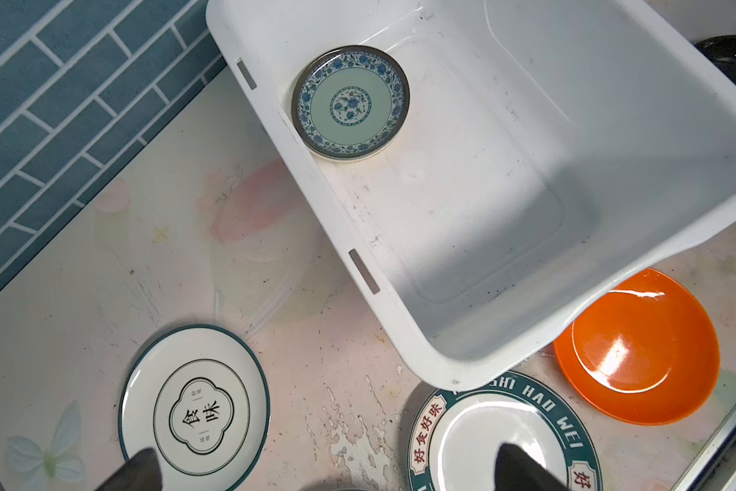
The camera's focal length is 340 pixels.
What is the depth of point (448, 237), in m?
0.406
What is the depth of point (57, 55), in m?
0.360
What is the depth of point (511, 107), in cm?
42.3
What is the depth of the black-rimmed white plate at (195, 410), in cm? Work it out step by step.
Real span ≈ 17.9 cm
Opposite edges: (144, 353), (248, 473)
Span in pixels = √((248 - 144)² + (473 - 353)²) = 159 px
Depth = focal length · real span / span in pixels = 340 · 17.9 / 159 = 38.3 cm
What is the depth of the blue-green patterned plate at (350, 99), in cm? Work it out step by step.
Real span ≈ 14.9 cm
Opposite edges: (292, 103), (409, 103)
Span in pixels = 409 - 292 = 117 px
Depth = focal length · real span / span in pixels = 340 · 14.9 / 117 = 43.3 cm
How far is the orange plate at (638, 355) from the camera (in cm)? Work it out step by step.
Real span ≈ 14.5 cm
Opposite edges: (592, 404), (700, 304)
Span in pixels = √((700 - 592)² + (404 - 304)²) = 147 px
Depth = focal length · real span / span in pixels = 340 · 14.5 / 147 = 33.5 cm
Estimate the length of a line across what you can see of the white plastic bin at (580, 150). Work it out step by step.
Real span ≈ 31.6 cm
Opposite edges: (312, 208), (644, 3)
Span in pixels = √((644 - 312)² + (208 - 3)²) = 390 px
